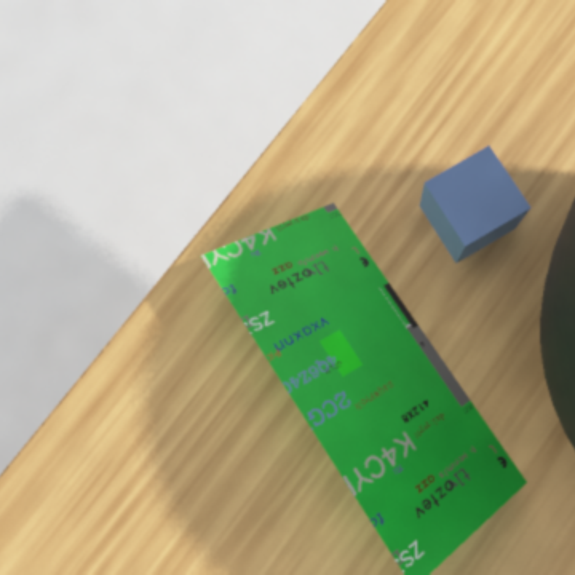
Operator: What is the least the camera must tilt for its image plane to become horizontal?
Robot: 13 deg.
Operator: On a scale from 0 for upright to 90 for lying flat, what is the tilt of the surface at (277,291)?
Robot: 58 deg.
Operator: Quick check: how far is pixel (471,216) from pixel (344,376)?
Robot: 3.4 inches.
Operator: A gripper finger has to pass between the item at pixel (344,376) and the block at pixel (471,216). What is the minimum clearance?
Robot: 1.2 inches.
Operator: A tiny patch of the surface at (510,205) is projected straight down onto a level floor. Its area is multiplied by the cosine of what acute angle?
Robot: 0 deg.
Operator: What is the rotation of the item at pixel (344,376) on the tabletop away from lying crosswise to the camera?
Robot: 57 deg.
